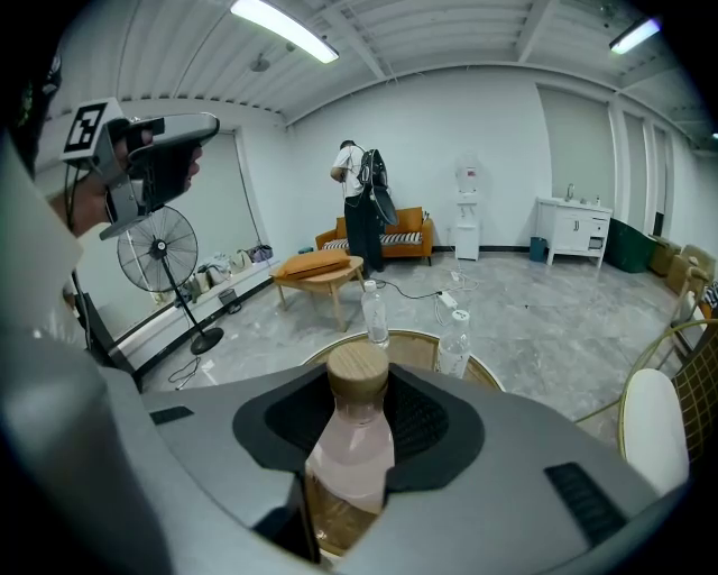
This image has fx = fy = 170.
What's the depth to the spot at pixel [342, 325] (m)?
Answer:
1.372 m.
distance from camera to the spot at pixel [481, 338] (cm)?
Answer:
99.3 cm.
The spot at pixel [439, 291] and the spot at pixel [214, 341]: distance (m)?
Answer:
2.409 m.
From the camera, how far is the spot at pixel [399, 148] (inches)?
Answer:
84.0 in.
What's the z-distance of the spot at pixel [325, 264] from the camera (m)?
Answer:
1.244 m.
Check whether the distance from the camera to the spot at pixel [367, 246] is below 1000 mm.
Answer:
No.
